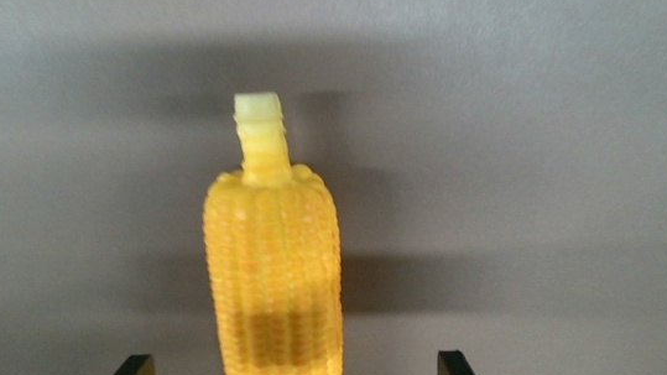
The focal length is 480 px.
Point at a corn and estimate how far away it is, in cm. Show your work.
Position in the image: (270, 219)
Edges: (212, 290), (339, 283)
Size in the image = √((339 − 212)² + (290 − 283)²) = 127 px
Actual size ≈ 4.9 cm
Distance from the camera = focal length × actual size ÷ size in the image = 480 × 4.9 ÷ 127 = 18.5 cm
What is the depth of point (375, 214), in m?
0.203
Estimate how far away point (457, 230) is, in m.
0.203
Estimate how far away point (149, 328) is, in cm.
22.5
